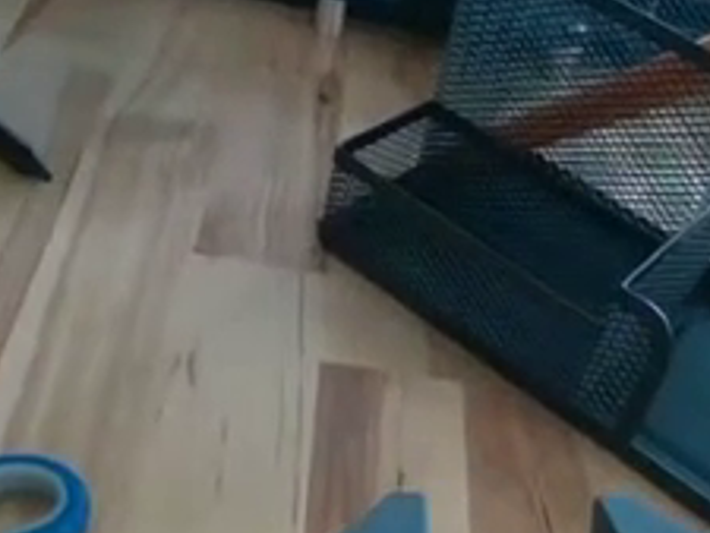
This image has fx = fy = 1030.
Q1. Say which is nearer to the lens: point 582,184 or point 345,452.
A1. point 345,452

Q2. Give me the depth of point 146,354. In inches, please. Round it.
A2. 12 inches

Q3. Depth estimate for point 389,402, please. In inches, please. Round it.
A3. 12 inches

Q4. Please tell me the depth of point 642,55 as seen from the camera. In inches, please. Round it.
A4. 12 inches

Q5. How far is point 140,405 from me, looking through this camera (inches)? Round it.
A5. 11 inches

